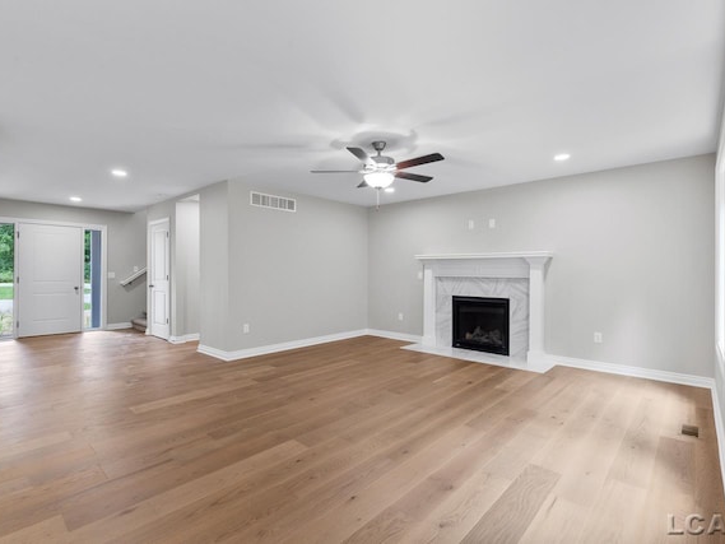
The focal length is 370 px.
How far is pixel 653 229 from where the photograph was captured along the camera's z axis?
4.39m

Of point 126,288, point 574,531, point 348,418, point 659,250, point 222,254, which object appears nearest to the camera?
point 574,531

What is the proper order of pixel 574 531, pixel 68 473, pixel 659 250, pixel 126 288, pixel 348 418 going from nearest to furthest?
pixel 574 531 → pixel 68 473 → pixel 348 418 → pixel 659 250 → pixel 126 288

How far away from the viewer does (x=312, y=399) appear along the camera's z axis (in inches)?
139

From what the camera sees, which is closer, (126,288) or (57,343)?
(57,343)

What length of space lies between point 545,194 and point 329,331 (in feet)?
13.0

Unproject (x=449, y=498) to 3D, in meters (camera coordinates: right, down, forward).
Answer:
(0.46, 1.22, 2.03)

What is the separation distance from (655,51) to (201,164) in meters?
4.25

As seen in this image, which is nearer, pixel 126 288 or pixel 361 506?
pixel 361 506

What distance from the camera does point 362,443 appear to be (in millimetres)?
2644

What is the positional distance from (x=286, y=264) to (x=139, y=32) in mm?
4104

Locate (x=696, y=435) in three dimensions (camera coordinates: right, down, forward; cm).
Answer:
(248, 122, 288)

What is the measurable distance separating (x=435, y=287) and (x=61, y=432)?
5.02 meters

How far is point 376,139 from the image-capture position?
3609mm

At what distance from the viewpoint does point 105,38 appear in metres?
2.02

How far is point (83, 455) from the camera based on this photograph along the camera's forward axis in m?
2.40

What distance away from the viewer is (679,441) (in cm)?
278

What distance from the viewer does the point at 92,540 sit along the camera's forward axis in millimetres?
1630

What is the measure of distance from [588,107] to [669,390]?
118 inches

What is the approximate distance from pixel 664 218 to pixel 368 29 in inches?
163

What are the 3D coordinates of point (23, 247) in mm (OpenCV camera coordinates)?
(-6318, -451, 6735)

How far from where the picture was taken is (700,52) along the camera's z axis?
2222mm

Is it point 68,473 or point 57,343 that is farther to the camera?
point 57,343
